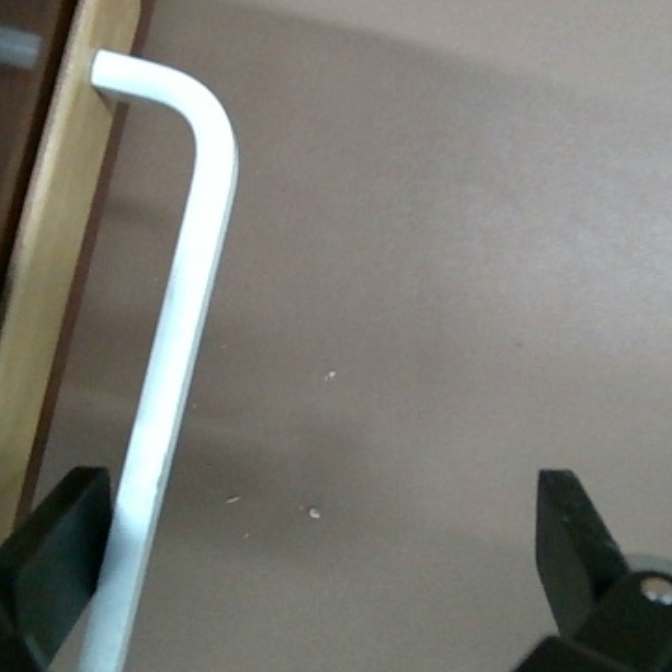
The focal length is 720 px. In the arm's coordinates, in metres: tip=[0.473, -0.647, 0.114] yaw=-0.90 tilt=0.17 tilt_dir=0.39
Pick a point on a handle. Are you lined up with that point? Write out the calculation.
Handle: pixel (179, 319)
Where the gripper would land: (331, 414)
Offset right in the picture ≈ -0.027 m
Offset up in the picture ≈ 0.045 m
Picture right, in the arm's axes = (cos(yaw), sin(yaw)) = (cos(-0.90), sin(-0.90)) = (0.622, -0.783)
Picture up, in the arm's axes = (-sin(yaw), cos(yaw)) = (0.783, 0.622)
Move = offset right · picture right + offset up · picture up = -0.027 · (0.622, -0.783) + 0.045 · (0.783, 0.622) = (0.018, 0.049) m
Goal = tip + move = (0.473, -0.647) + (0.018, 0.049) = (0.491, -0.598) m
Length of the move = √(0.018² + 0.049²) = 0.052 m
Lined up (within 0.02 m)? 0.052 ≥ 0.02, so no
